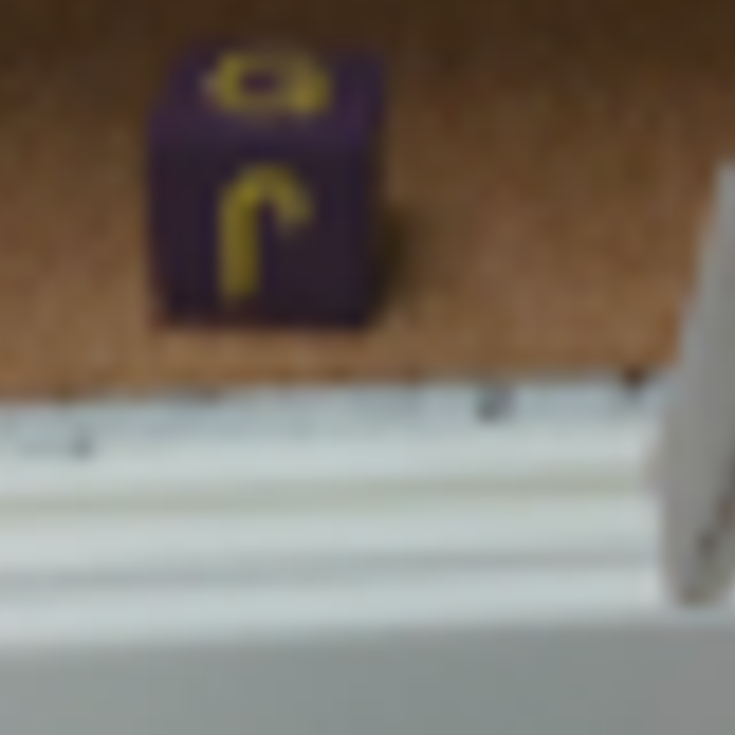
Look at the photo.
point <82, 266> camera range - 316 millimeters
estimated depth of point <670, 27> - 406 millimeters
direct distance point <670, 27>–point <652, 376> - 133 millimeters
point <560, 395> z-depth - 295 millimeters
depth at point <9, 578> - 268 millimeters
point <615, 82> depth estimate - 383 millimeters
